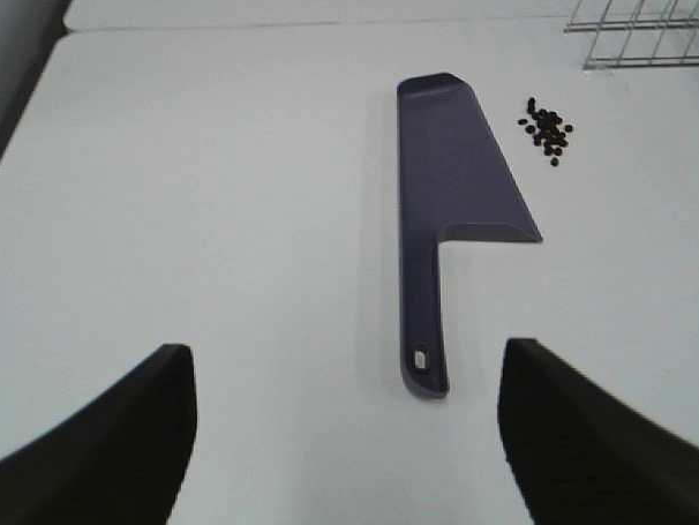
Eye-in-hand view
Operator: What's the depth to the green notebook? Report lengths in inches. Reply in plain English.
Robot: I don't see the green notebook anywhere in the frame.
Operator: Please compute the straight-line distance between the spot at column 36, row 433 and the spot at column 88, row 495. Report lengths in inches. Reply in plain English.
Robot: In the real scene, the spot at column 36, row 433 and the spot at column 88, row 495 are separated by 13.0 inches, point to point.
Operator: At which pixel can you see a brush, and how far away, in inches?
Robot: I don't see a brush.
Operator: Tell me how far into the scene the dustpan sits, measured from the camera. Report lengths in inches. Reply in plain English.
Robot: The dustpan sits 18.0 inches from the camera.
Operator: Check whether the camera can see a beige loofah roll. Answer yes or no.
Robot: no
